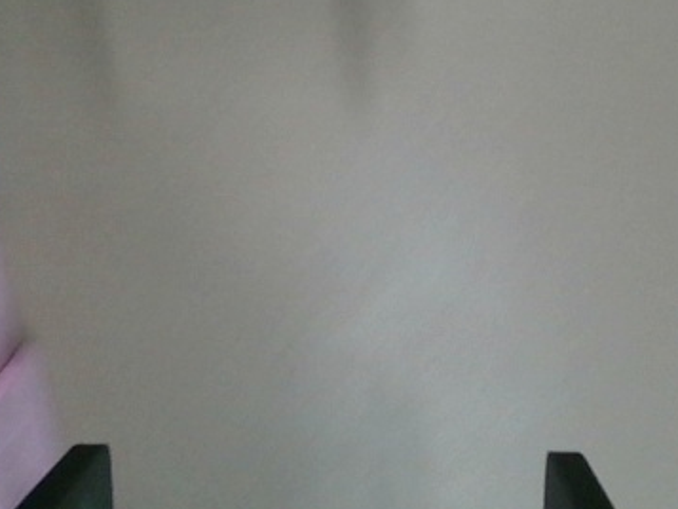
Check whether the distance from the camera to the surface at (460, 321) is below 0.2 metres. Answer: No.
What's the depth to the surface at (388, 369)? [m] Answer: 0.327
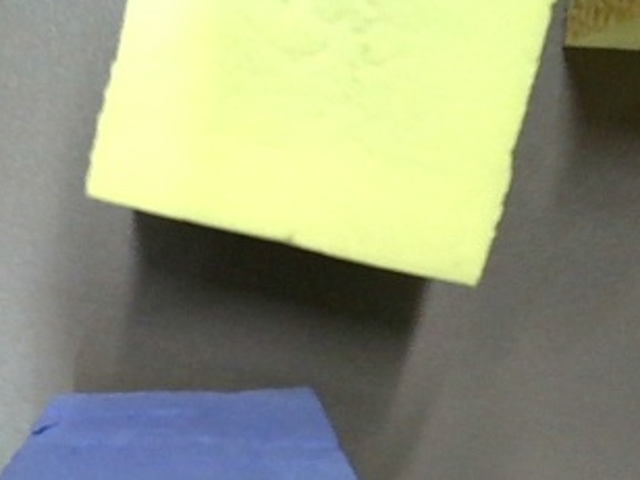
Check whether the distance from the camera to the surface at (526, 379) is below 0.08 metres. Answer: No.
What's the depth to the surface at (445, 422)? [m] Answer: 0.188
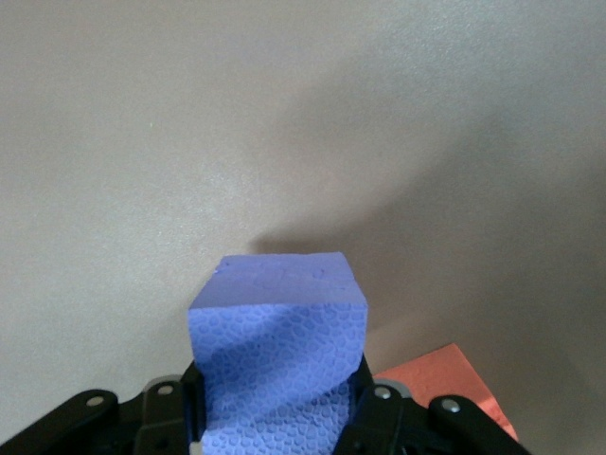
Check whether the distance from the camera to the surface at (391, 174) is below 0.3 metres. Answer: Yes.
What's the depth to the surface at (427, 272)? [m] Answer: 0.207
